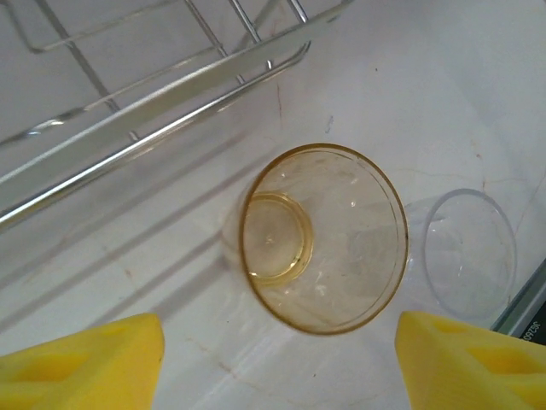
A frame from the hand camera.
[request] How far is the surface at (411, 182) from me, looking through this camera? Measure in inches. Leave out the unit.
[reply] 9.6
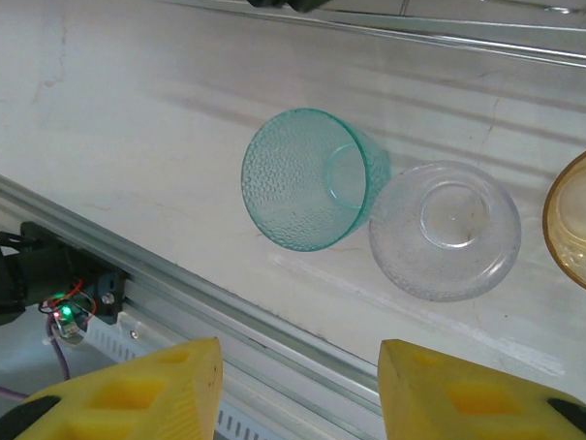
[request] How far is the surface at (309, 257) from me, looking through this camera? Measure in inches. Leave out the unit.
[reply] 12.5
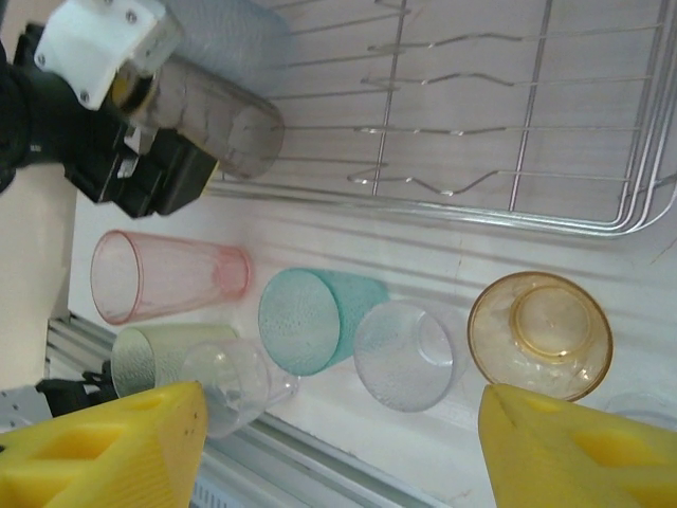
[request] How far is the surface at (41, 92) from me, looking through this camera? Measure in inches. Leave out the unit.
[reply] 9.3
